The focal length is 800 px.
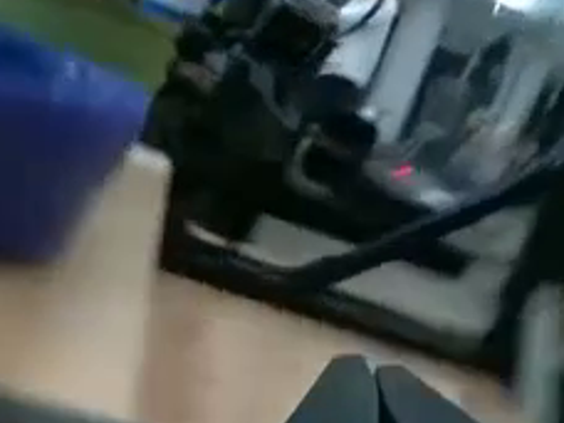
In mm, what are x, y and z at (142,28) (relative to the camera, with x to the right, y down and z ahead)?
(-63, -82, 370)

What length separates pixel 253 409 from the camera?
419mm

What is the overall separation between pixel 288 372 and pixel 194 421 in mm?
90

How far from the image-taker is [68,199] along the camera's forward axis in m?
0.242

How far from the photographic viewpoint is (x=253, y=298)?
54.9 cm

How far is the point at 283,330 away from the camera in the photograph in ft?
1.689

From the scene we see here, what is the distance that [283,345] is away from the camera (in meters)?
0.496

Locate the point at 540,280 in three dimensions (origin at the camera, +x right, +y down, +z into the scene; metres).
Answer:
(0.243, 0.065, 0.742)

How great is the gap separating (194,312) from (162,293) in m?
0.026

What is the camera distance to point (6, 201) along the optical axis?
8.96 inches

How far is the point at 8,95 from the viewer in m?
0.222

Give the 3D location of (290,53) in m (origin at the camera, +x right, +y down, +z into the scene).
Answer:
(0.006, -0.112, 0.579)

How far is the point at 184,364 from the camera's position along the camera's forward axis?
434 mm

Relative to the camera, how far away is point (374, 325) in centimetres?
56.6
